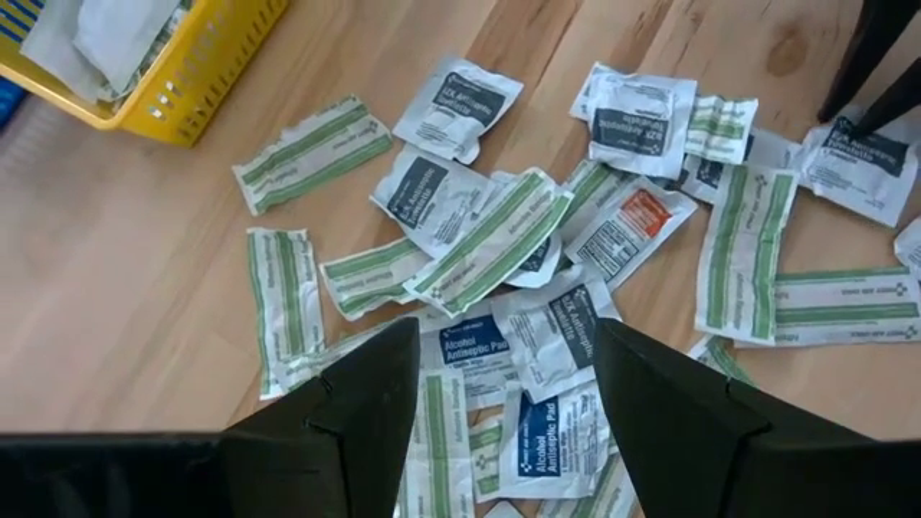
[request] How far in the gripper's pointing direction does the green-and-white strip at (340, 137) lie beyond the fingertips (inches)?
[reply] About 6.3 in along the axis.
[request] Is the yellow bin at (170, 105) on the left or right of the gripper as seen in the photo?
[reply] Going by the photo, left.
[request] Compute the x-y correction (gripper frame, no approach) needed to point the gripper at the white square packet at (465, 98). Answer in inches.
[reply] Shift 0.4 in left and 2.1 in up.
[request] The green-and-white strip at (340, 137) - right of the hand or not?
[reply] no
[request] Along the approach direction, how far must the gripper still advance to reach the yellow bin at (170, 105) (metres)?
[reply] About 0.141 m along the axis.
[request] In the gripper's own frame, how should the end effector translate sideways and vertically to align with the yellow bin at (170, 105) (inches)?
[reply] Move 6.1 in left and 2.0 in up.
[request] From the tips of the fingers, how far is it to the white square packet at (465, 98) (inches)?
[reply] Close to 6.9 in.
